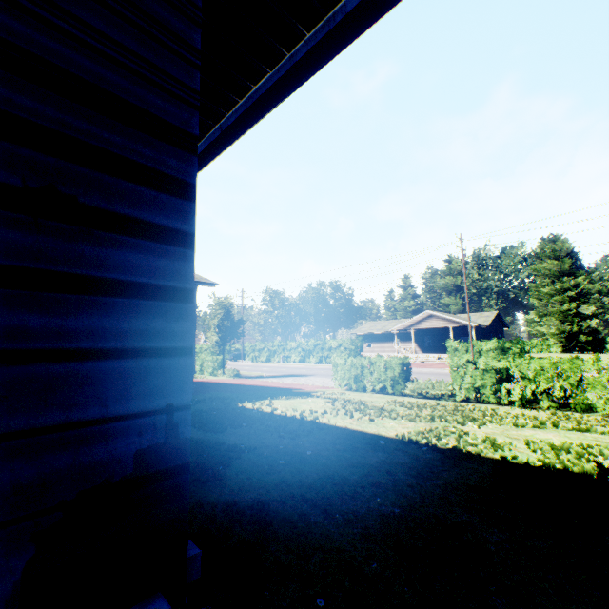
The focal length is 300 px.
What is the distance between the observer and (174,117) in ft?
4.40

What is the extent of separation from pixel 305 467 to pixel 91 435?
3.73 m

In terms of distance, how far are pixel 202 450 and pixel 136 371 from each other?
174 inches

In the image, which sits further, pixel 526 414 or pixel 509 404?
pixel 509 404

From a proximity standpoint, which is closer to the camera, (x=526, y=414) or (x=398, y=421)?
(x=398, y=421)

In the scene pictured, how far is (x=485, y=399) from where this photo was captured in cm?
1195

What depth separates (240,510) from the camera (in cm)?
302

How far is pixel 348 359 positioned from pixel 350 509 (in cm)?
1351

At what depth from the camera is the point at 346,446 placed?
197 inches

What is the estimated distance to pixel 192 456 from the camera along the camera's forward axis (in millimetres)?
4707

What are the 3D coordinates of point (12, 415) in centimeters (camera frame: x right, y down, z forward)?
(-84, 32, 88)

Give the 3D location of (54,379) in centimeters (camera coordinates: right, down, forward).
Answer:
(-78, 23, 95)

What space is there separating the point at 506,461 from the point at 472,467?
0.57 metres

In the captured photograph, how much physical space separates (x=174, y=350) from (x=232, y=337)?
24355mm

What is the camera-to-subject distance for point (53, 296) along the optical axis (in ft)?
3.19

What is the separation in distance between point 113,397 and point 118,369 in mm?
94

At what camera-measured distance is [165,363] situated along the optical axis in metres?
1.20

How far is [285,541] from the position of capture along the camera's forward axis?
102 inches

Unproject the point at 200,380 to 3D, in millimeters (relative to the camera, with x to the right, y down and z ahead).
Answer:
(-6892, 5004, 20141)

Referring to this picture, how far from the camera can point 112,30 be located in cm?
119

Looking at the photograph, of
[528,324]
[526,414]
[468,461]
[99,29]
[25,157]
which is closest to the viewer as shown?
[25,157]

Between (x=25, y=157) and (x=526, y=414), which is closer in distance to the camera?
(x=25, y=157)

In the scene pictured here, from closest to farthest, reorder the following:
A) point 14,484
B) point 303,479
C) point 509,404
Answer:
1. point 14,484
2. point 303,479
3. point 509,404
